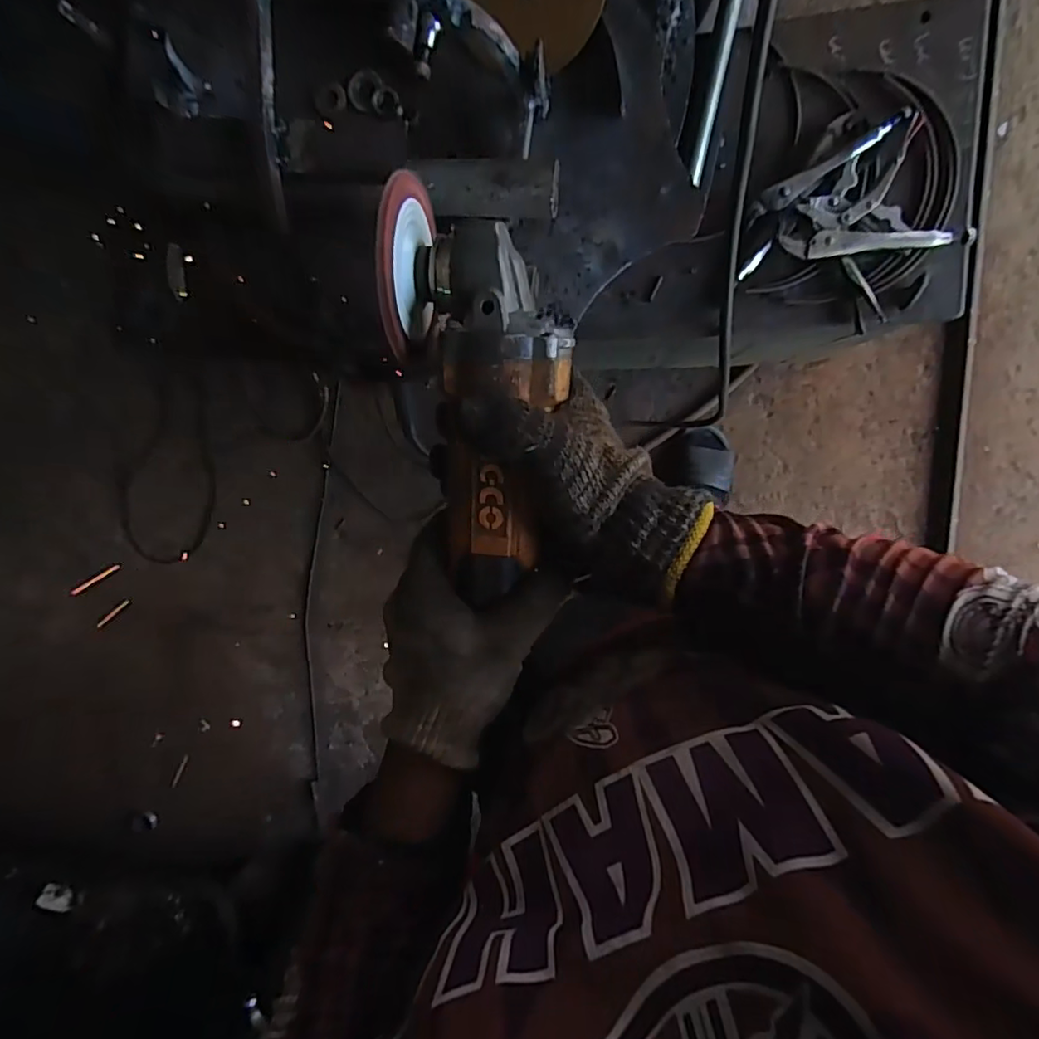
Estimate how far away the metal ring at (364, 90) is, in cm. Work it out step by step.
Edge pixels: (364, 68), (365, 113)
Real size ≈ 3.1 cm
Size in the image = √((365 − 364)² + (113 − 68)²) = 45 px
Focal length ≈ 580 px
Distance = focal length × real size / size in the image = 580 × 3.1 / 45 = 40.0 cm
